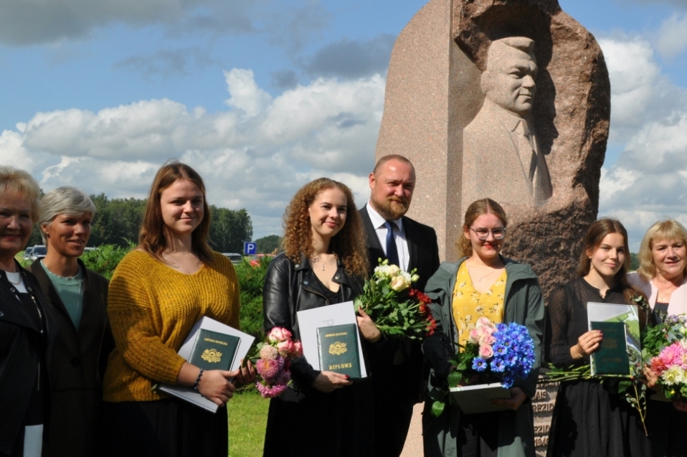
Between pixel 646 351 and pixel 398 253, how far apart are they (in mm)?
1281

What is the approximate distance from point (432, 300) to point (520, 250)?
1.87 meters

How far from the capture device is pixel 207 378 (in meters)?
3.36

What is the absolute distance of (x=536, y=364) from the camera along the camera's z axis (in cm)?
374

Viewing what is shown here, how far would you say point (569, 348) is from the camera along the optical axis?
13.7ft

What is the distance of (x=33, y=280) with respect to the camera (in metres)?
3.30

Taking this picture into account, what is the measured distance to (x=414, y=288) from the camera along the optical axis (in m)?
3.96

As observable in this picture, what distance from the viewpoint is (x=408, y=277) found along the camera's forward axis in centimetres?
369

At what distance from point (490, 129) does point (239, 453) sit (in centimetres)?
407

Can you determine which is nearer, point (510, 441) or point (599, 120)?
point (510, 441)

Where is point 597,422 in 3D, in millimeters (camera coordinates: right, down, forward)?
(1211, 925, 4140)

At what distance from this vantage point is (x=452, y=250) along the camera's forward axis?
5.61m

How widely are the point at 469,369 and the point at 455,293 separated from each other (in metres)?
0.45

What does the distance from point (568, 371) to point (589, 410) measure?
0.68ft

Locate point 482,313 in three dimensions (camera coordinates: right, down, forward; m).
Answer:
(0.64, 0.39, 4.00)

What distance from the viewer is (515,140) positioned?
228 inches

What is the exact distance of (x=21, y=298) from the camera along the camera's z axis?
3.14m

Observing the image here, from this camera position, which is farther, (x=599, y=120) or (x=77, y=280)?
(x=599, y=120)

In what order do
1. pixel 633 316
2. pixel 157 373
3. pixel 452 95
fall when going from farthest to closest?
pixel 452 95 → pixel 633 316 → pixel 157 373

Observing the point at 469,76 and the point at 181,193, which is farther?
the point at 469,76

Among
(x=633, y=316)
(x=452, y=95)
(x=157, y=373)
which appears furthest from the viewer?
(x=452, y=95)

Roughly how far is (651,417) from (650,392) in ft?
0.50

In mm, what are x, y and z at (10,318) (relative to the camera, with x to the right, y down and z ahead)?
(-1117, 302, 3055)
